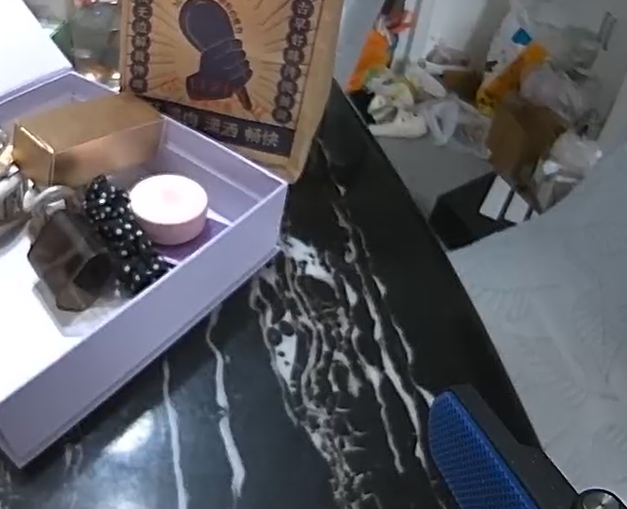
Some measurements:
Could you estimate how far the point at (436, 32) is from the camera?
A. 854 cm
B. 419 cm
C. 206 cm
C
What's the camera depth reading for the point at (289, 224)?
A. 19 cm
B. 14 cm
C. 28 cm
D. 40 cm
D
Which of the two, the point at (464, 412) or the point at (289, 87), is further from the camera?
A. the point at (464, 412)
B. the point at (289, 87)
B
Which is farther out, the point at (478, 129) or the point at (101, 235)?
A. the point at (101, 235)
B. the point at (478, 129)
B
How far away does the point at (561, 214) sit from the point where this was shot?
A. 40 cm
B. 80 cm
B
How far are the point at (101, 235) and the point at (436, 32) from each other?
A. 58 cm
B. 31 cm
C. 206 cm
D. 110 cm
C
